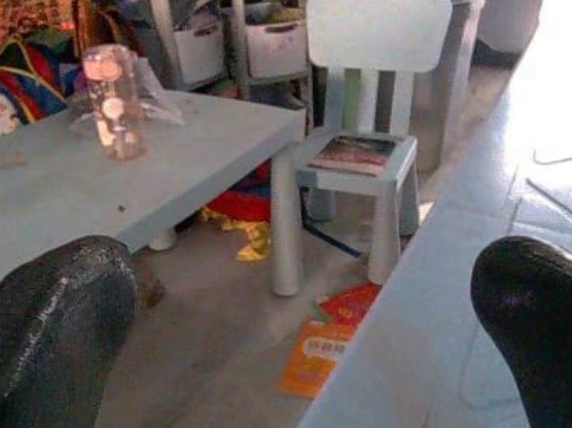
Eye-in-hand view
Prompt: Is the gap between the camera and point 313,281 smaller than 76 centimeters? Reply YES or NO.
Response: NO

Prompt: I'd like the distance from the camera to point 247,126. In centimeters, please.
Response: Relative to the camera, point 247,126 sits at a depth of 107.7 centimeters.

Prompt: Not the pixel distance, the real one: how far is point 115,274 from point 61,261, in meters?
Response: The actual distance between point 115,274 and point 61,261 is close to 0.012 meters.

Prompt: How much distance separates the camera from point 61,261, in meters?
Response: From the lens, point 61,261 is about 0.080 meters away.

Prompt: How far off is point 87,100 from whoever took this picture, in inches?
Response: The depth of point 87,100 is 46.7 inches.

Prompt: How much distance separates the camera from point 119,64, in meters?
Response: The estimated depth of point 119,64 from the camera is 0.903 meters.

